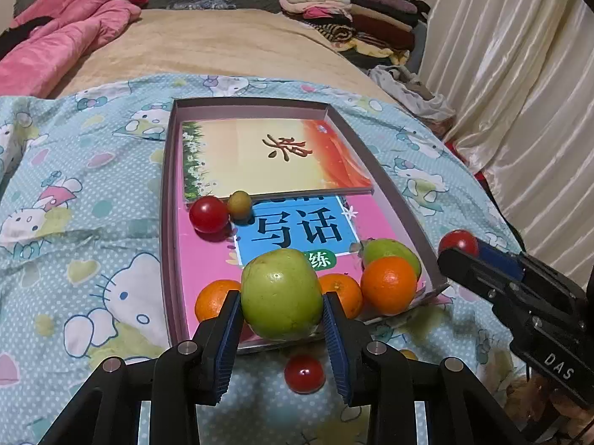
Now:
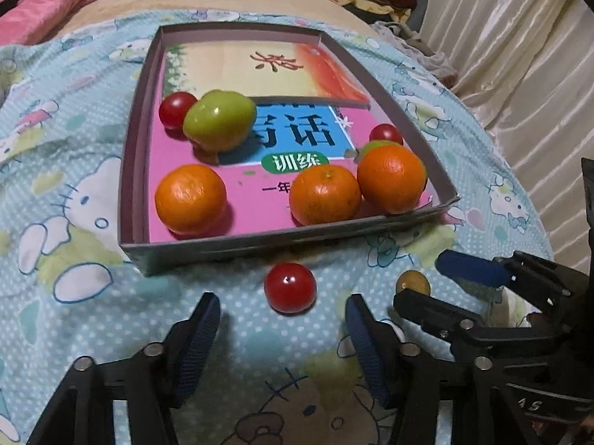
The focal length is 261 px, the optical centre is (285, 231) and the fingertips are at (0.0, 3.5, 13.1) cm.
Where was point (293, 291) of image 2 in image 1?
[307, 379]
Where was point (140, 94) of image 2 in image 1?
[165, 189]
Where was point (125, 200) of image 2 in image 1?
[168, 303]
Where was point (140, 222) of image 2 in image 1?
[179, 321]
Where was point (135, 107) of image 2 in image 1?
[163, 206]
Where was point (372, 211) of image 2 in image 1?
[372, 309]
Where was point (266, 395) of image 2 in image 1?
out of view
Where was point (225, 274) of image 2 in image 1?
[252, 364]
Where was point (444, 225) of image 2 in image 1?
[435, 305]
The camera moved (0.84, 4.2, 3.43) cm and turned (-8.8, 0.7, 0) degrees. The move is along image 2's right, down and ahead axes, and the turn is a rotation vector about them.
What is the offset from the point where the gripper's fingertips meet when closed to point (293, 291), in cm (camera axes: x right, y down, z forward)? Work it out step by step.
Match in image 1: (307, 379)
Lens distortion: too large to triangulate
Depth by eye ~ 12.8 cm
Right of the camera = (x - centre x) * depth / focal length = (293 - 285) * 12.8 / 261 = 0.4 cm
Down from the camera = (y - centre y) * depth / focal length = (291 - 231) * 12.8 / 261 = 2.9 cm
Offset = (right, down, depth) - fingertips = (0.4, 2.9, 12.8) - (0.0, 3.5, 13.1) = (0.4, -0.6, -0.3) cm
Between the fingers? yes
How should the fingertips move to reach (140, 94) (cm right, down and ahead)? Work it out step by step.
Match in image 1: (165, 189)
Lens distortion: too large to triangulate
Depth by eye ~ 15.6 cm
Right of the camera ~ -11.0 cm
Down from the camera ~ -10.5 cm
Offset = (right, down, depth) - fingertips = (-11.0, -10.5, 15.6) - (0.0, 3.5, 13.1) = (-11.0, -14.0, 2.5) cm
Between the fingers? no
